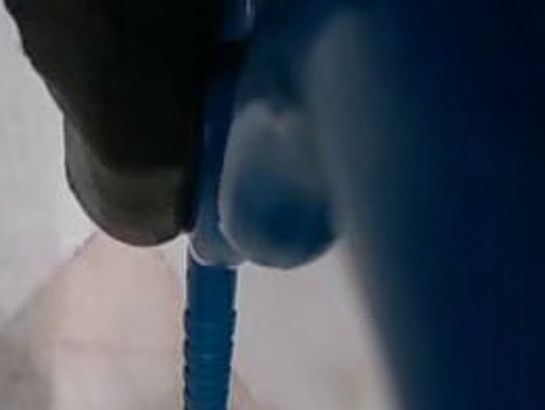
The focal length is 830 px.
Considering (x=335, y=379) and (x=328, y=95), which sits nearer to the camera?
(x=328, y=95)

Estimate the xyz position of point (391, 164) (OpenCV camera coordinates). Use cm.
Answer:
(1.1, -0.4, 8.1)

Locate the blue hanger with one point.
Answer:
[531,323]

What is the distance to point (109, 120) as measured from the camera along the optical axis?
3.03 inches

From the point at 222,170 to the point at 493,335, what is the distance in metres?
0.030

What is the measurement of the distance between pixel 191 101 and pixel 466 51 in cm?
2.6

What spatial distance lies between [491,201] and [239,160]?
0.080ft

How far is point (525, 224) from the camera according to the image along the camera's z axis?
76mm

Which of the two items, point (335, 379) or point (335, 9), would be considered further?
point (335, 379)

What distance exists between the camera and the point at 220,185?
8.5 centimetres

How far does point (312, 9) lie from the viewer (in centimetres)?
8.5

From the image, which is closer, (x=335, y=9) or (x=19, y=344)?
(x=335, y=9)

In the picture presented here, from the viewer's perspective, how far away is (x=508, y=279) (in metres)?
0.076

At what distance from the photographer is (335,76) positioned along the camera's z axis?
0.084 meters

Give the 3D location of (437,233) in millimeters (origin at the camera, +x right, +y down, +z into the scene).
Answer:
(15, 3, 78)

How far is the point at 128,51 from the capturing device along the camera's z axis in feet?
0.242

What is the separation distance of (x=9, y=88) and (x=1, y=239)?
11.7cm

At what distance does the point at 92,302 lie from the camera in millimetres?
651
